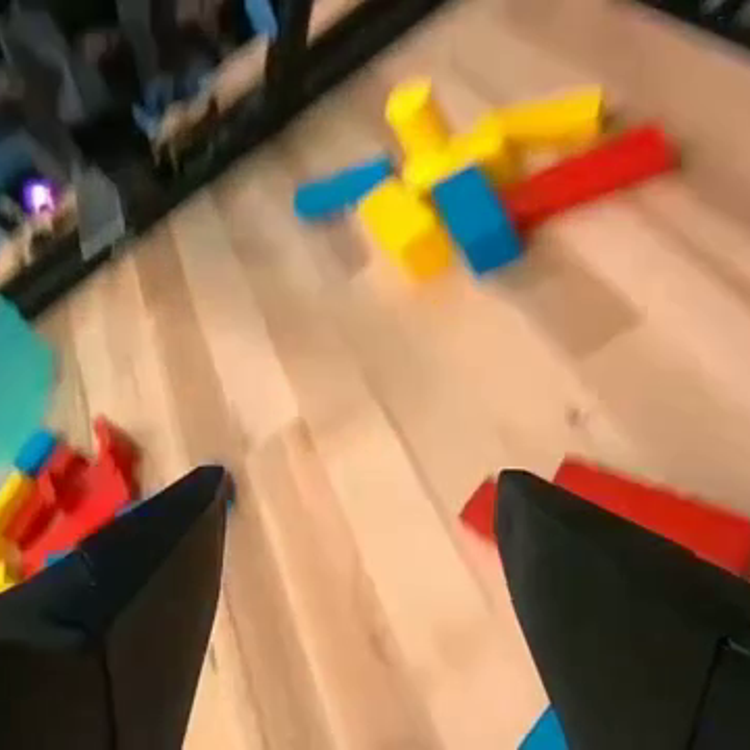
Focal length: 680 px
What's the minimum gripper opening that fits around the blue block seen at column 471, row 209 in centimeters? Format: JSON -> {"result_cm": 3.2}
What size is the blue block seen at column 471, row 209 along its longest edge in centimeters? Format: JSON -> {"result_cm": 6.2}
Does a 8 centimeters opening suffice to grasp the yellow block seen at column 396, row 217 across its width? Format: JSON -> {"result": true}
